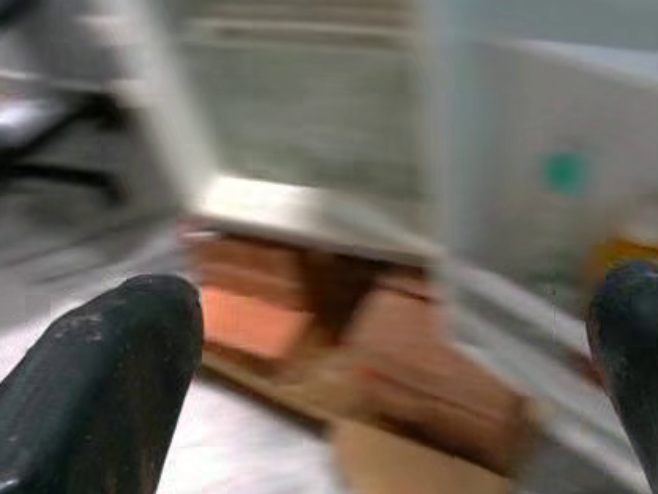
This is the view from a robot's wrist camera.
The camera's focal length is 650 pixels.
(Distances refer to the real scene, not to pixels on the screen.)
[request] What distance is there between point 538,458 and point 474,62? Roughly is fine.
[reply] Roughly 60 cm
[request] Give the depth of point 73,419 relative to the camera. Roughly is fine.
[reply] Roughly 6 cm
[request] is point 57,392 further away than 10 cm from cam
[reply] No
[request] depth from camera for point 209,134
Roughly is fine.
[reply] Roughly 90 cm
